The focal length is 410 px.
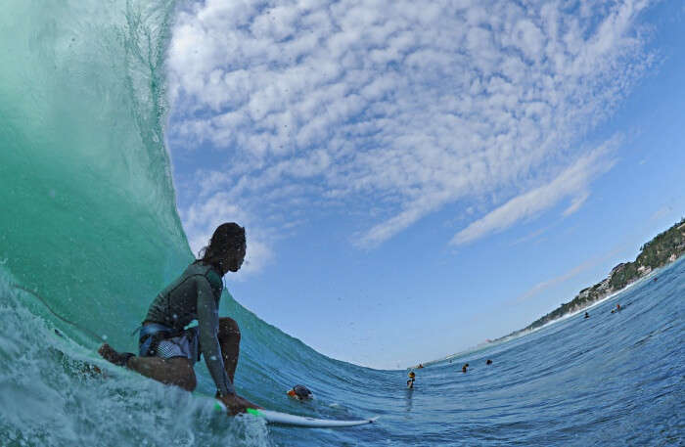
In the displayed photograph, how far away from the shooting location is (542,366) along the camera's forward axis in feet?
43.8

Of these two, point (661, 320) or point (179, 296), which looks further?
point (661, 320)

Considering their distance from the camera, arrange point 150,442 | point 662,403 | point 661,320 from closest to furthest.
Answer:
point 150,442 < point 662,403 < point 661,320

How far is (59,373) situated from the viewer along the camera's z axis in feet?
7.80

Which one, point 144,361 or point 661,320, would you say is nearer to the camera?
point 144,361

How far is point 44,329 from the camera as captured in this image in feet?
9.25

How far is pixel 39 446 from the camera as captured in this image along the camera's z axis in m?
1.93

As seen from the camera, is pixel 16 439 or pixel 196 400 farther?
pixel 196 400

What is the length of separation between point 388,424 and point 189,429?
4.00 meters

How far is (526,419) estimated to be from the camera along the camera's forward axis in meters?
5.22

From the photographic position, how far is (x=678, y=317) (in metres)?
11.0

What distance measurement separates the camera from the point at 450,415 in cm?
678

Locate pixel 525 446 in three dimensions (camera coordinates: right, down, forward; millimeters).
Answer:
(1743, 2120, 3914)

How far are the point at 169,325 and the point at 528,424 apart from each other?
4310mm

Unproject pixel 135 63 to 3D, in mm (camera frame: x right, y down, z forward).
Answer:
(-3583, -2779, 7133)

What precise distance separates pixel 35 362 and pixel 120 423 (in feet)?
1.92

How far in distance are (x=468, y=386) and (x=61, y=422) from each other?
12.5 metres

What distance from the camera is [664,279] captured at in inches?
1491

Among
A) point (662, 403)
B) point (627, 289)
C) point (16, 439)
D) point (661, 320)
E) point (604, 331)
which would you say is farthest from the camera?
point (627, 289)

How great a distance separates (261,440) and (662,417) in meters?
3.43

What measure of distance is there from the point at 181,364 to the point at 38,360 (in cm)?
81

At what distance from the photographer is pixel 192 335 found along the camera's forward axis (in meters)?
2.99

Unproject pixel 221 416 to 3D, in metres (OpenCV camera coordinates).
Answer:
(-0.85, 1.36, 2.91)
